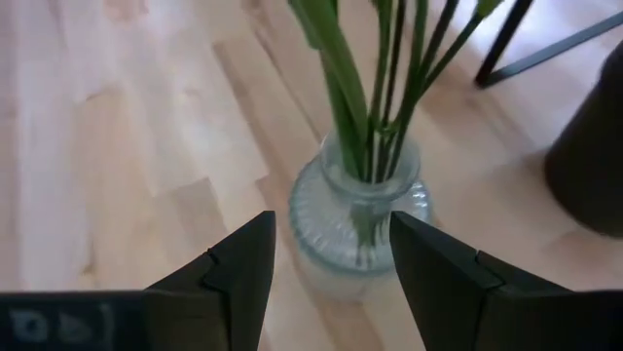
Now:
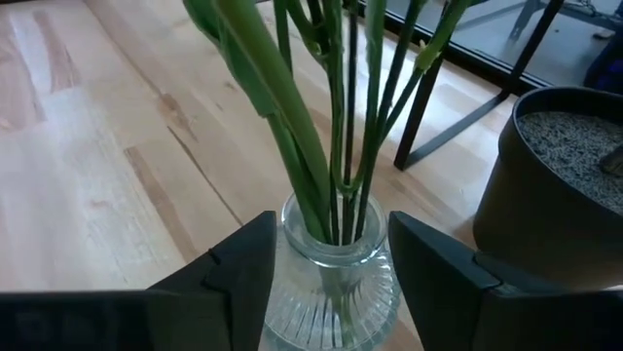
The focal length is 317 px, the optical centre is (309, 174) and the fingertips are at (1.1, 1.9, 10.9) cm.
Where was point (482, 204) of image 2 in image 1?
[563, 134]
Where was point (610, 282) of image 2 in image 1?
out of view
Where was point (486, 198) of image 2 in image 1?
[568, 129]
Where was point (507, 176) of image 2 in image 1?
[601, 108]
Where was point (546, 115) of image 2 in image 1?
out of view
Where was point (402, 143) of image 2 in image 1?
[487, 60]
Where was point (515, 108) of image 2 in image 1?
out of view
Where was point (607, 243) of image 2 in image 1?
out of view
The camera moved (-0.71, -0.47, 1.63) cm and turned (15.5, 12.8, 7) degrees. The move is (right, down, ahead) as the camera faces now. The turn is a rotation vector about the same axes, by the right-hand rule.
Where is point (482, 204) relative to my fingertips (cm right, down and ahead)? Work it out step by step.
Same point in image 1: (563, 134)
Lens distortion: small
With the camera's turn undone = (563, 134) rotated by (-15.5, -12.8, -7) degrees = (461, 197)
Shift in x = 461 - 482 = -21 px
Pixels from centre = 461 - 309 = 152 px
Depth = (focal length * move right - pixels from centre * move ahead) / shift = (317 * (-0.71) - 152 * 1.63) / (-21) = (-225.07 - 247.76) / (-21) = -472.83 / (-21) = 22.5 cm
Right of the camera = (x - centre x) * depth / focal length = (482 - 309) * 22.5 / 317 = 12.3 cm
Down from the camera = (y - centre y) * depth / focal length = (204 - 174) * 22.5 / 317 = 2.1 cm
Offset = (right, down, depth) - fingertips = (12.3, 2.1, 22.5) - (1.1, 1.9, 10.9) = (11.2, 0.2, 11.6) cm
Would closing now pinch that exact spot? no
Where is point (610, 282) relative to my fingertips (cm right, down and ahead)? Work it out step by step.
Same point in image 1: out of view, so can't triangulate
Estimated depth: about 17.0 cm
Right of the camera: about 16.4 cm
Down from the camera: about 5.9 cm
Offset = (right, down, depth) - fingertips = (16.4, 5.9, 17.0) - (1.1, 1.9, 10.9) = (15.3, 4.0, 6.1) cm
Would closing now pinch that exact spot? no
